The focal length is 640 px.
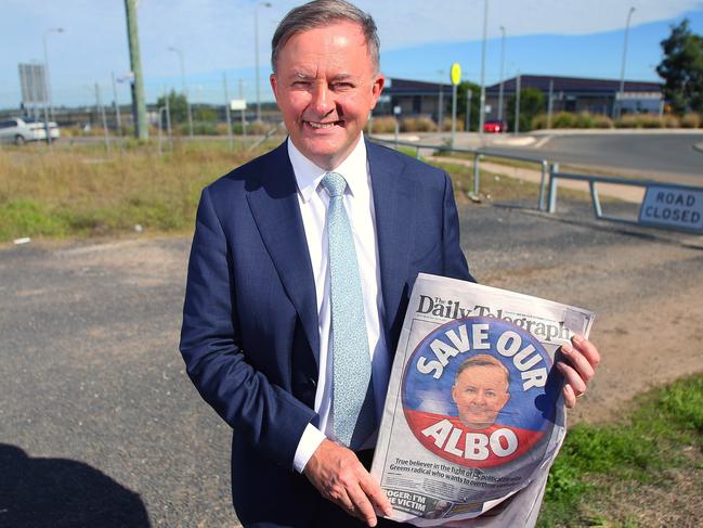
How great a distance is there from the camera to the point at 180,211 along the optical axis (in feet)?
32.6

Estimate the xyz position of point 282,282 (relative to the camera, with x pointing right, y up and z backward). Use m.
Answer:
(-0.16, -0.04, -1.49)

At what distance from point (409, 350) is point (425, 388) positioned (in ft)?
0.29

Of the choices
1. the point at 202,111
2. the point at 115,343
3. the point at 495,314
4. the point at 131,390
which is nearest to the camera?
the point at 495,314

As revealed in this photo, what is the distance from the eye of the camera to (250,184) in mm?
1582

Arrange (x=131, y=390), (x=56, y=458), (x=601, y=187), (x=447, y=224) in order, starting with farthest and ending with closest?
(x=601, y=187) > (x=131, y=390) > (x=56, y=458) > (x=447, y=224)

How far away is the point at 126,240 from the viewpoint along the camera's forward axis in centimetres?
880

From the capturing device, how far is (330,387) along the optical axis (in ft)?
4.95

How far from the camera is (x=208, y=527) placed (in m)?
2.86

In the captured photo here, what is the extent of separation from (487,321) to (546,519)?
5.75ft

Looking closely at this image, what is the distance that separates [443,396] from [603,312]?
477cm

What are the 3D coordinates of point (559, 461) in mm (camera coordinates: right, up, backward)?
(1032, -979, -3188)

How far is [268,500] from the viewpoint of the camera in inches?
64.0

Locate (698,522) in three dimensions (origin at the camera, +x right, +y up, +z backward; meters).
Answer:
(1.47, -1.09, -2.71)

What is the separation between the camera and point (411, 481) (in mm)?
1444

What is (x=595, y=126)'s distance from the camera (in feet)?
171

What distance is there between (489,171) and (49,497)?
1499 centimetres

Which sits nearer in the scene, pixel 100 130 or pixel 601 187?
pixel 601 187

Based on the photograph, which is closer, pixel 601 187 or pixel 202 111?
pixel 601 187

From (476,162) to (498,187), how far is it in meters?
1.84

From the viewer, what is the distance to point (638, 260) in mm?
7637

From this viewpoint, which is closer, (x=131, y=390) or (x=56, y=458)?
(x=56, y=458)

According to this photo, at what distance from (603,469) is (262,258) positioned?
238 cm
